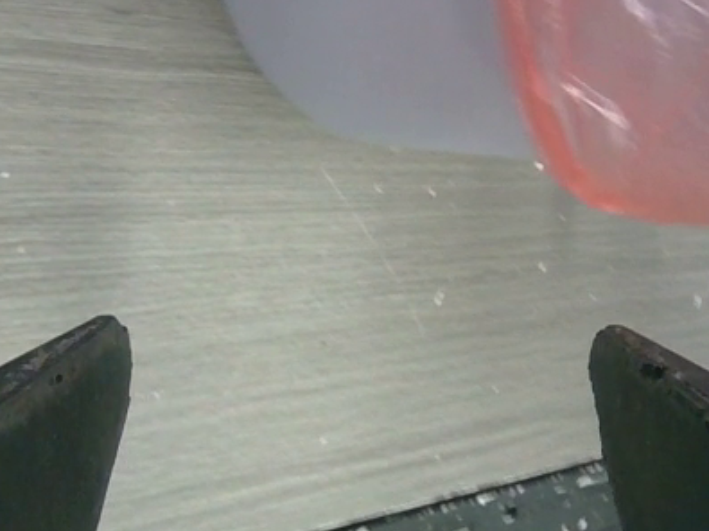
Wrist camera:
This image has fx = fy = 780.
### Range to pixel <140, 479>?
34.7 cm

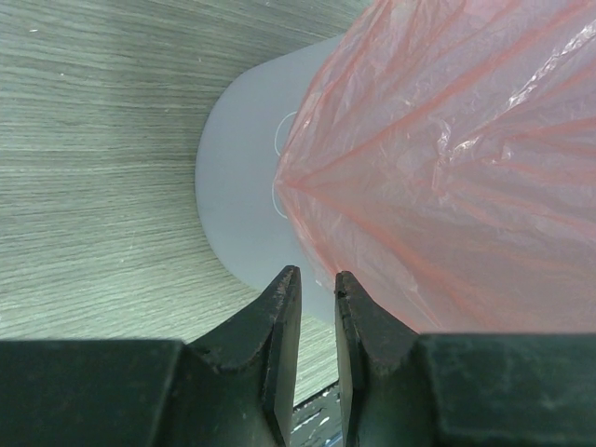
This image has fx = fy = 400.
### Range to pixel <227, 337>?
8.2 cm

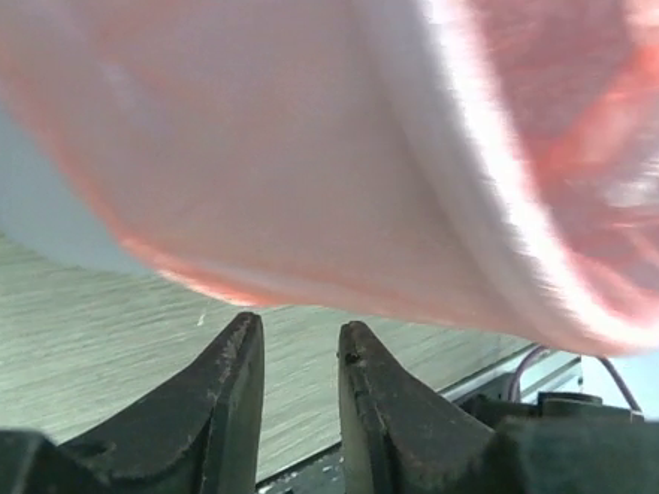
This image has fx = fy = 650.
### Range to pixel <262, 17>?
12.2 cm

